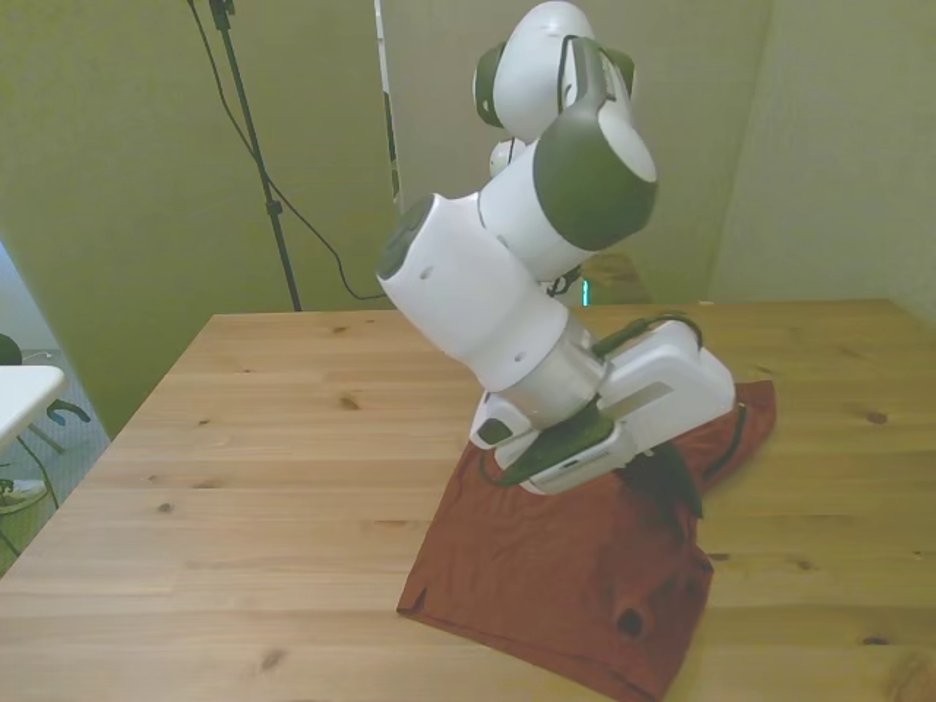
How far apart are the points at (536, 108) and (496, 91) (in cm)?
4.4
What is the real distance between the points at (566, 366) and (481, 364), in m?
0.060
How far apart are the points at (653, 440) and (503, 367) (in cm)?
13.7
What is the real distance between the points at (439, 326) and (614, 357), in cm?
13.3
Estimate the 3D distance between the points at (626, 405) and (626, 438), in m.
0.032
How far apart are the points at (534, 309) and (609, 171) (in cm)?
10.3
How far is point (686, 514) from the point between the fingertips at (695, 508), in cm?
1.4
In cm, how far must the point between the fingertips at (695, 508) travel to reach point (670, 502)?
3.1
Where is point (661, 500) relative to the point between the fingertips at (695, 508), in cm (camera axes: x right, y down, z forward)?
-3.4, -0.9, -1.2
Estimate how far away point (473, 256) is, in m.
0.379
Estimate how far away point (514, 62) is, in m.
0.545
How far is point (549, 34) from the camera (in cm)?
59.2
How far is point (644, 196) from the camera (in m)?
0.398
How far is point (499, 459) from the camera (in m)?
0.494
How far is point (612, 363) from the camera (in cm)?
43.2
